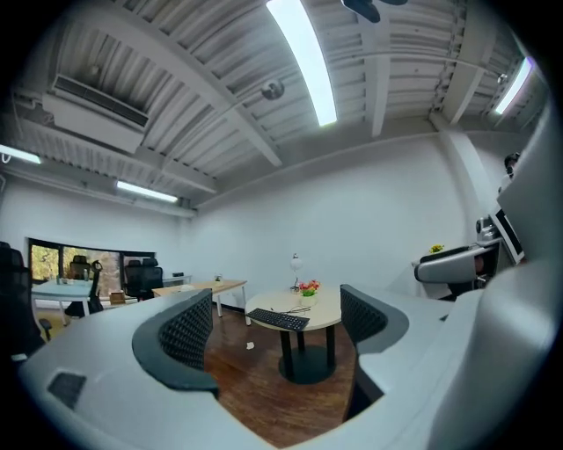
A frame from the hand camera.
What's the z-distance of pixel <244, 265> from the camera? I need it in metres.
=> Approx. 2.498 metres.
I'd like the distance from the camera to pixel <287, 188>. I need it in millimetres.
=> Approx. 2312 millimetres.
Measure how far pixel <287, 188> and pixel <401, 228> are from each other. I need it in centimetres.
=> Approx. 191.3 centimetres.
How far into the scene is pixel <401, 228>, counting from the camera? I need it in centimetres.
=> Approx. 147.5 centimetres.
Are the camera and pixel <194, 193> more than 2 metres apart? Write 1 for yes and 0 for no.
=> 1
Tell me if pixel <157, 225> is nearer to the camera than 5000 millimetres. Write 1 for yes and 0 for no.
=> 1
